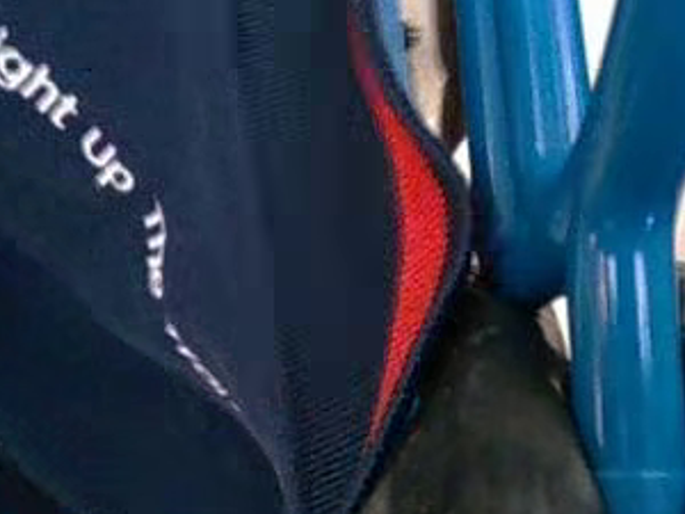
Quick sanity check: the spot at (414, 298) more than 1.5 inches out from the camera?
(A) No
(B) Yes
(B)
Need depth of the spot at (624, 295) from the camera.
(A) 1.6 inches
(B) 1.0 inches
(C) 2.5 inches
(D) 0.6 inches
(C)
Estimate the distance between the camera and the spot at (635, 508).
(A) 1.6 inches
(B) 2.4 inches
(B)
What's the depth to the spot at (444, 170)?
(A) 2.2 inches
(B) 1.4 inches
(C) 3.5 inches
(C)
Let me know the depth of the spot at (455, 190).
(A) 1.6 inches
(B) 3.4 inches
(B)
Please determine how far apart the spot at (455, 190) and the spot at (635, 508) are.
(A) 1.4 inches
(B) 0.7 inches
(A)
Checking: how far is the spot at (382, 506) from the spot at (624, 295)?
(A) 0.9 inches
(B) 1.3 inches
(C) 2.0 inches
(A)
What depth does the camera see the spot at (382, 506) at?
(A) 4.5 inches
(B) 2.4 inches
(B)
